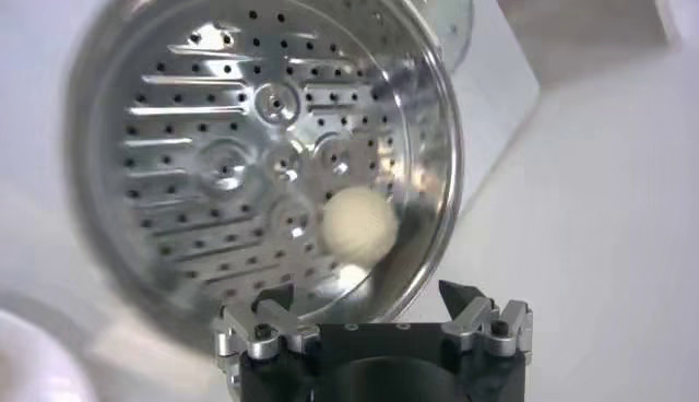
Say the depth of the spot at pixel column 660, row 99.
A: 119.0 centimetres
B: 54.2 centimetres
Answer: B
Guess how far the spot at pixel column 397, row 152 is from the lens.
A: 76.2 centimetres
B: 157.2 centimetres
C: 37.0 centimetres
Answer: C
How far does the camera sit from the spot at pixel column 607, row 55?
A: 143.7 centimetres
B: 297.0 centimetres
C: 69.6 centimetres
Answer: C
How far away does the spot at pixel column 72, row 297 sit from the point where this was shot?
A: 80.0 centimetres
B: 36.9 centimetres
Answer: B
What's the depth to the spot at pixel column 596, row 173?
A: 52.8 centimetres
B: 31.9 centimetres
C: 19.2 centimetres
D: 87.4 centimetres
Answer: A
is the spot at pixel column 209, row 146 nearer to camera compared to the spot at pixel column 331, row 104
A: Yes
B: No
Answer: A
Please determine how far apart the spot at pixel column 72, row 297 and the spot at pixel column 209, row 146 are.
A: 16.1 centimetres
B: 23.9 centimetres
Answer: B
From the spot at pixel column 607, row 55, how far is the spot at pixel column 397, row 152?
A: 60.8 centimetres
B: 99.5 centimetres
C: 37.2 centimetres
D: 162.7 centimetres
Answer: A
